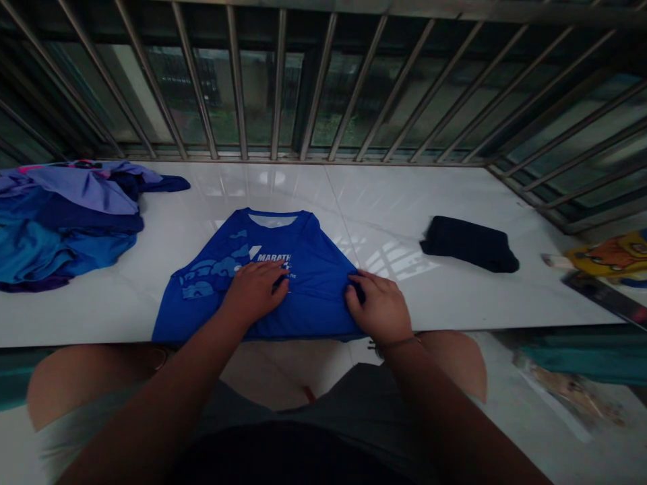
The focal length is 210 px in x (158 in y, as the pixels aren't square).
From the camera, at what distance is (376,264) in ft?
4.476

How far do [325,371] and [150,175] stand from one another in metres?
1.144

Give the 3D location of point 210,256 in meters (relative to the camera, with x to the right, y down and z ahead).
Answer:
(-0.253, 0.044, 0.426)

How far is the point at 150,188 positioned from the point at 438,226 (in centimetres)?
79.3

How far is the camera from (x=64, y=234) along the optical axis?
32.5 centimetres

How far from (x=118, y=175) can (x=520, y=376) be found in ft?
6.176

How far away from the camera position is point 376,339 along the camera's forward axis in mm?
392

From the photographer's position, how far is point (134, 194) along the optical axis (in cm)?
45.0

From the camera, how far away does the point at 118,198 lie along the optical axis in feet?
1.185

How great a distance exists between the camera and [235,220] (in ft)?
1.646

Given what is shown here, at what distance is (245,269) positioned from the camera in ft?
1.340

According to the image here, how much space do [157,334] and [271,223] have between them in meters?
0.382

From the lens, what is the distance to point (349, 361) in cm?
95.9

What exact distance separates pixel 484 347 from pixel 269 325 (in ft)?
4.328

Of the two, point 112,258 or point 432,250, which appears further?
point 432,250

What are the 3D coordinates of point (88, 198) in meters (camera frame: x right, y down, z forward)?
(-0.455, -0.112, 0.313)

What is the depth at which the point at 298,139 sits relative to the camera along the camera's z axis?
71.6cm

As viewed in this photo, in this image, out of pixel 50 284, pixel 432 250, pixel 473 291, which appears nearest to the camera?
pixel 50 284

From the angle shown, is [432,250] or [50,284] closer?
[50,284]

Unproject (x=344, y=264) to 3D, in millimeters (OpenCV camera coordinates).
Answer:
(42, 67, 501)

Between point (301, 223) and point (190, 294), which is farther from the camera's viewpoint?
point (301, 223)

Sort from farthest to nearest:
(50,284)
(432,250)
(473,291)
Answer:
(473,291) → (432,250) → (50,284)

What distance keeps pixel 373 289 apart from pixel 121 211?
1.815 ft
